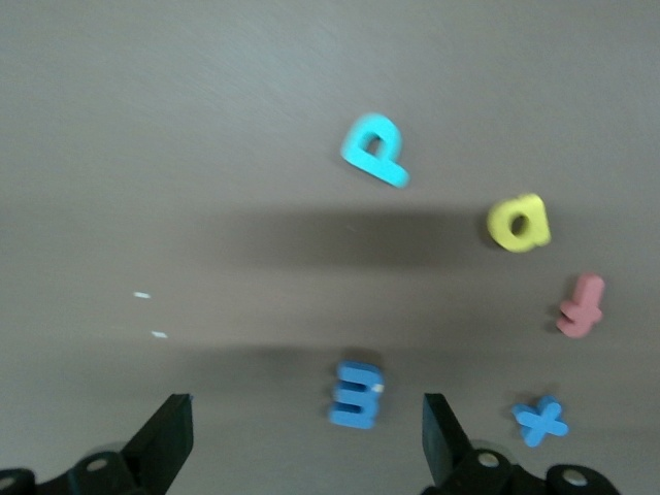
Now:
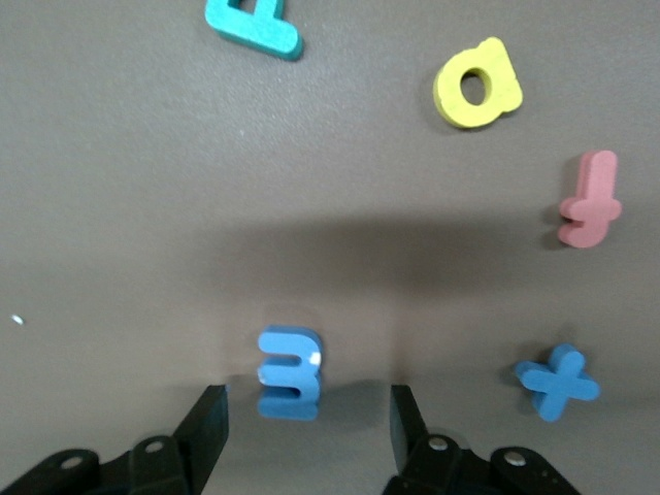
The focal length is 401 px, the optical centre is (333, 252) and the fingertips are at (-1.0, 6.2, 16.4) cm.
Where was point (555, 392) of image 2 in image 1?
[538, 428]
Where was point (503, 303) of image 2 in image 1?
[512, 364]
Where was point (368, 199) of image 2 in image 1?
[431, 285]
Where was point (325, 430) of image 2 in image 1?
[373, 436]
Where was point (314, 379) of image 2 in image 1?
[374, 402]
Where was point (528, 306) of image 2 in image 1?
[528, 368]
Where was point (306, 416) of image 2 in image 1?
[363, 426]
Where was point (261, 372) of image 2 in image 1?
[337, 394]
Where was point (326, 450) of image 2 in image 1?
[371, 449]
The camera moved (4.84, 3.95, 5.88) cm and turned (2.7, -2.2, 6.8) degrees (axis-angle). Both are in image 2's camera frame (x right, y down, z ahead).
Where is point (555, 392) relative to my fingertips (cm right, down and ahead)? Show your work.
Match in image 1: (538, 428)
Lens distortion: small
Corrected for the turn = (538, 428) rotated by (-2.7, 2.2, -6.8) degrees = (584, 427)
Disparity in y = 427 - 392 = 35 px
Pixels from centre = 427 - 252 = 175 px
Depth = (focal length * move down - pixels from centre * move ahead) / disparity = (401 * 3.95 - 175 * 5.88) / 35 = (1583.95 - 1029) / 35 = 554.95 / 35 = 15.9 cm
Right of the camera ~ 8.9 cm
Down from the camera ~ 5.7 cm
From the fingertips = (right, down, depth) - fingertips = (8.9, 5.7, 15.9) - (-1.0, 6.2, 16.4) = (9.9, -0.5, -0.5) cm
Between the fingers? no
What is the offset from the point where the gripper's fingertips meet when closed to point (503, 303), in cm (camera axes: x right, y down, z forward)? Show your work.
Match in image 1: (512, 364)
Lens distortion: small
Corrected for the turn = (512, 364) rotated by (-2.7, 2.2, -6.8) degrees = (547, 363)
Disparity in y = 363 - 303 = 60 px
Pixels from centre = 363 - 252 = 111 px
Depth = (focal length * move down - pixels from centre * move ahead) / disparity = (401 * 3.95 - 111 * 5.88) / 60 = (1583.95 - 652.68) / 60 = 931.27 / 60 = 15.5 cm
Right of the camera = (x - centre x) * depth / focal length = (503 - 333) * 15.5 / 401 = 6.6 cm
Down from the camera = (y - centre y) * depth / focal length = (303 - 252) * 15.5 / 401 = 2.0 cm
From the fingertips = (right, down, depth) - fingertips = (6.6, 2.0, 15.5) - (-1.0, 6.2, 16.4) = (7.6, -4.2, -0.9) cm
Between the fingers? no
